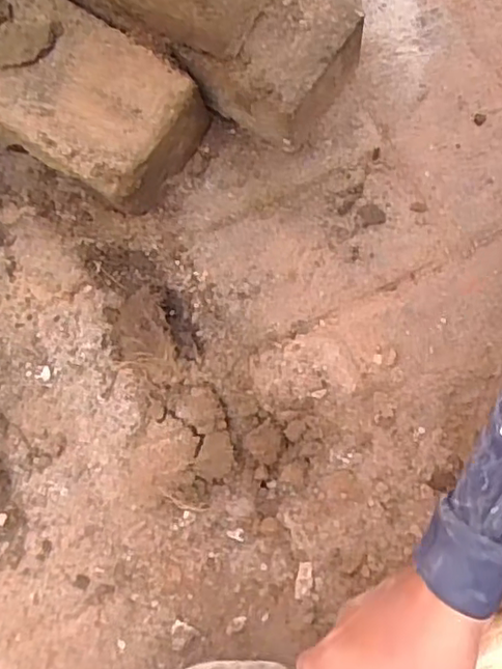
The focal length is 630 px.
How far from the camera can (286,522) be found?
1.530 ft

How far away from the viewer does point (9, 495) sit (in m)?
0.49

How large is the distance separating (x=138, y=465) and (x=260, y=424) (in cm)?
9.1

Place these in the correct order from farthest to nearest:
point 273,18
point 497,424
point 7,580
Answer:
point 7,580
point 273,18
point 497,424

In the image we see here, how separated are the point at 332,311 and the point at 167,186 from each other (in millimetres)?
165

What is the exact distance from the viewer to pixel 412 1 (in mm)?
510

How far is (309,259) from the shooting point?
1.616ft

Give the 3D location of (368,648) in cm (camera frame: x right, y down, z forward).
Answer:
(6.1, 16.0, 33.9)

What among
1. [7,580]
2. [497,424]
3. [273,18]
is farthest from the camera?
[7,580]

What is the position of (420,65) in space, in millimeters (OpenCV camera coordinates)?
(142, -226, 499)

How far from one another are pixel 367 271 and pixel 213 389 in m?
0.15

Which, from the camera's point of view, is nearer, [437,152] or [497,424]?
[497,424]

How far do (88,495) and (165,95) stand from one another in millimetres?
293

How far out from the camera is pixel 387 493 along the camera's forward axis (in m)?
0.46

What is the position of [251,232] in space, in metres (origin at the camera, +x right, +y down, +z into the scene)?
(0.001, -0.082, 0.502)

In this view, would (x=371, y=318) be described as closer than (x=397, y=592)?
No

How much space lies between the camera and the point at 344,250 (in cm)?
49.2

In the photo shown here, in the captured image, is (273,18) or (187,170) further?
(187,170)

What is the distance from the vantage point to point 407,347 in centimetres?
47.6

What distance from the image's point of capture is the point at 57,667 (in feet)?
1.55

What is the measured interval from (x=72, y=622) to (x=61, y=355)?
187 millimetres

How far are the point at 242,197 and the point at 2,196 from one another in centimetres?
19.6

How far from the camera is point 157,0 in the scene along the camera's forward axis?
39.6 centimetres
